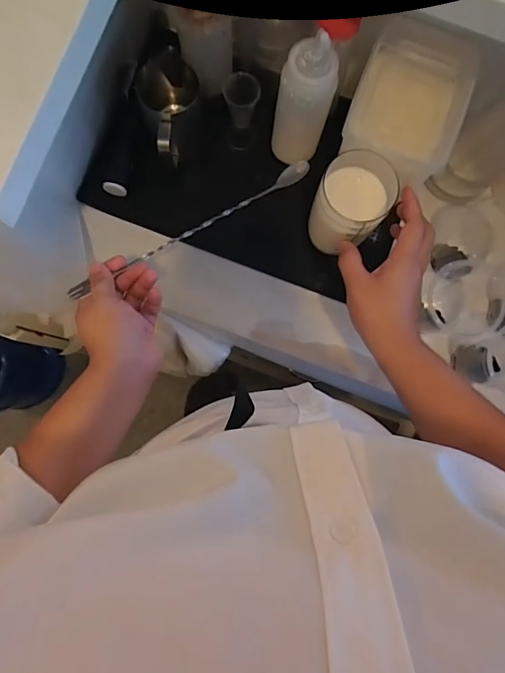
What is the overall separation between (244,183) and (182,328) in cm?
23.3

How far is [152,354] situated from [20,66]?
0.363m

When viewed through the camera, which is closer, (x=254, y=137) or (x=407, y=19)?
(x=407, y=19)

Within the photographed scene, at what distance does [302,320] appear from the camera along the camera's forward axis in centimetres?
62.8

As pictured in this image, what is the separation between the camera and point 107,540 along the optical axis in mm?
196

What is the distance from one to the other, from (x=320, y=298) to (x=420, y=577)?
483 mm

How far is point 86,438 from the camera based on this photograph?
389 mm

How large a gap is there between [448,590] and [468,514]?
0.115 feet

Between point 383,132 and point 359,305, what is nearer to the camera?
point 359,305

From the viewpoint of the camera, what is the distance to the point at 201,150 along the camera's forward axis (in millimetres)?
629

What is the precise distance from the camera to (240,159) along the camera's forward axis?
2.110 feet

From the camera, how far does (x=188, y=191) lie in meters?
0.639

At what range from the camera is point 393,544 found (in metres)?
0.190

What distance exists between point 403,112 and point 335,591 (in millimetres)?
591

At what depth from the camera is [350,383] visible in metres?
0.633

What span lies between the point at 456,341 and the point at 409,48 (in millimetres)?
375

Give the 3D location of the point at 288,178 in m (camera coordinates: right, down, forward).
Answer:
(0.044, -0.193, 0.538)

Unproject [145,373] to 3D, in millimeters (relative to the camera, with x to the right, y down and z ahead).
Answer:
(-107, 36, 437)

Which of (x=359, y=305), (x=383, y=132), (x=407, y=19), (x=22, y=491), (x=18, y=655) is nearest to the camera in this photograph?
(x=18, y=655)

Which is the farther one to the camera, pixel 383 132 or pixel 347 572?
pixel 383 132

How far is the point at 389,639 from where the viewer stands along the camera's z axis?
158 millimetres

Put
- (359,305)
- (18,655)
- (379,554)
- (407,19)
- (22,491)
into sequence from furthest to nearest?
(407,19) > (359,305) > (22,491) > (379,554) > (18,655)

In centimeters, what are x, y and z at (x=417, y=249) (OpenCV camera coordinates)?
(17.1, -9.0, 45.5)
